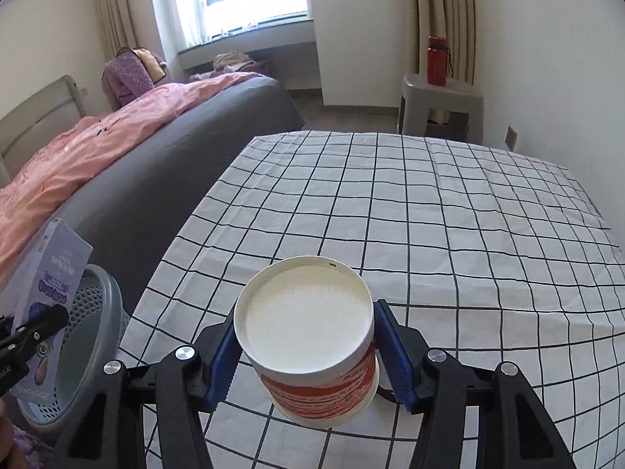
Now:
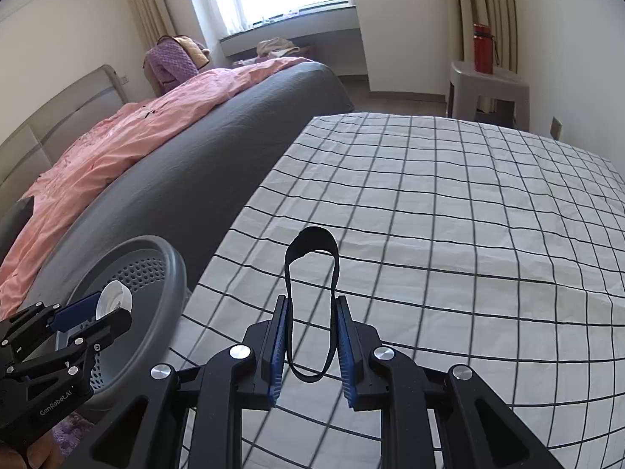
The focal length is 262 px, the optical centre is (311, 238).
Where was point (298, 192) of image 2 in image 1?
[228, 220]
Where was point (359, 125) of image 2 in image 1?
[298, 145]
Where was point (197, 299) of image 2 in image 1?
[131, 332]
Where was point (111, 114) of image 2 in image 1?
[68, 128]
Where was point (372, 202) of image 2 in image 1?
[301, 229]
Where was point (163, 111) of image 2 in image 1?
[113, 130]
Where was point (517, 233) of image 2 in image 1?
[458, 256]
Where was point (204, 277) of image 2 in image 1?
[137, 310]
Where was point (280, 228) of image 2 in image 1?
[208, 259]
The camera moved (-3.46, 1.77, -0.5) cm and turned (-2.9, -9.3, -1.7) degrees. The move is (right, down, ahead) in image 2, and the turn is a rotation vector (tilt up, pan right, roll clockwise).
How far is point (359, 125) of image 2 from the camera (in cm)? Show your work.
Match in image 1: (298, 145)
Lens distortion: too large to triangulate
Depth ≈ 45.6 cm
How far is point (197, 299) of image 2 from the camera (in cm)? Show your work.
Match in image 1: (131, 332)
Lens distortion: too large to triangulate
Depth ≈ 24.9 cm
